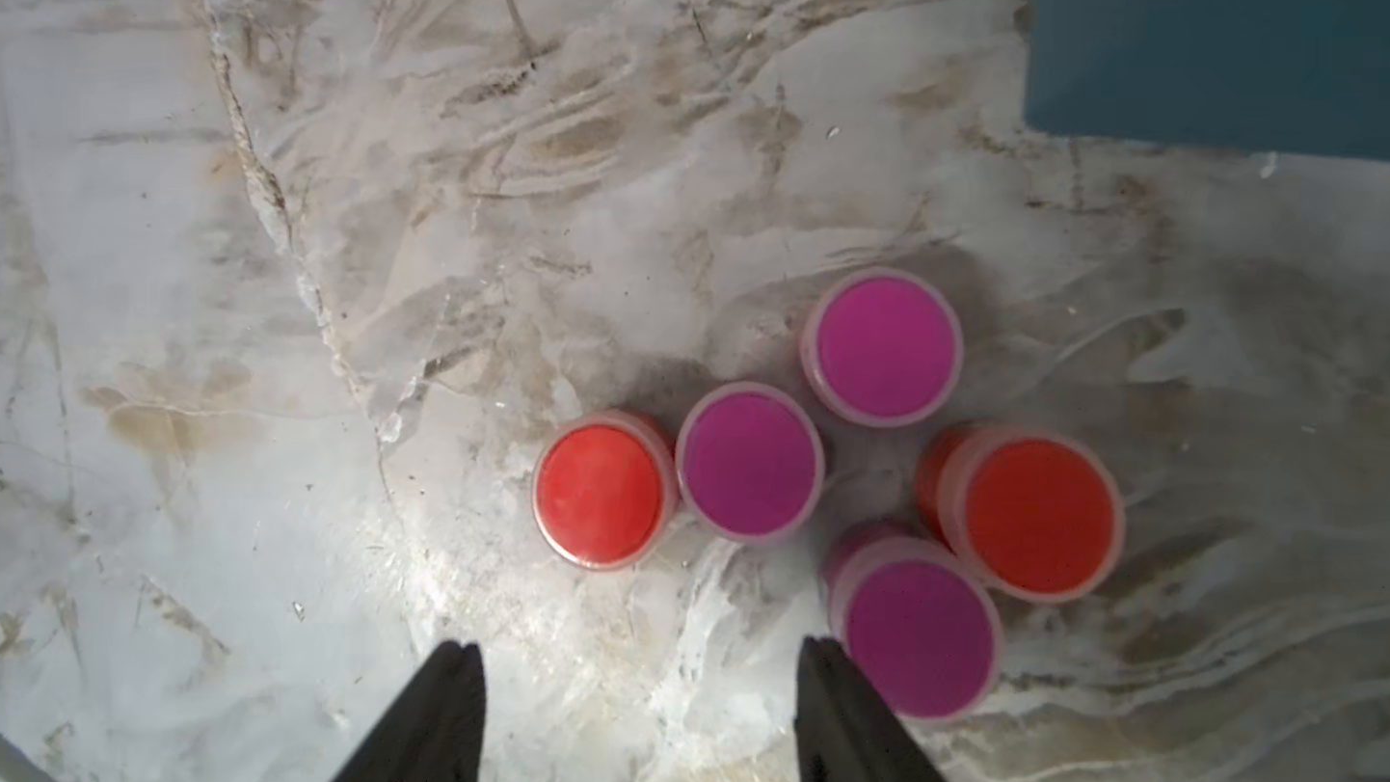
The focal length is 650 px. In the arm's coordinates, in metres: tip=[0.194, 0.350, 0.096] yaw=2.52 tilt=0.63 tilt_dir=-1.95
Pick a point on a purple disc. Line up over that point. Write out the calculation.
Purple disc: pixel (746, 469)
Going straight down, the gripper lands at: (698, 549)
Error right in the picture ~ 0.014 m
Error up in the picture ~ 0.024 m
Picture right, in the arm's axes = (cos(yaw), sin(yaw)) = (cos(2.52), sin(2.52)) = (-0.813, 0.582)
Picture up, in the arm's axes = (-sin(yaw), cos(yaw)) = (-0.582, -0.813)
Move = error right * picture right + error up * picture up = 0.014 * (-0.813, 0.582) + 0.024 * (-0.582, -0.813) = (-0.025, -0.011) m
Target = tip + move = (0.194, 0.350) + (-0.025, -0.011) = (0.169, 0.339) m
Distance to move = sqrt((-0.025)**2 + (-0.011)**2) = 0.027 m
Already lined up (within 0.02 m)? 0.027 >= 0.02, so no
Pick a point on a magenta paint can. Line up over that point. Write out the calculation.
Magenta paint can: pixel (881, 337)
Going straight down, the gripper lands at: (698, 549)
Error right in the picture ~ 0.044 m
Error up in the picture ~ 0.050 m
Picture right, in the arm's axes = (cos(yaw), sin(yaw)) = (cos(2.52), sin(2.52)) = (-0.813, 0.582)
Picture up, in the arm's axes = (-sin(yaw), cos(yaw)) = (-0.582, -0.813)
Move = error right * picture right + error up * picture up = 0.044 * (-0.813, 0.582) + 0.050 * (-0.582, -0.813) = (-0.065, -0.015) m
Target = tip + move = (0.194, 0.350) + (-0.065, -0.015) = (0.129, 0.335) m
Distance to move = sqrt((-0.065)**2 + (-0.015)**2) = 0.067 m
Already lined up (within 0.02 m)? 0.067 >= 0.02, so no
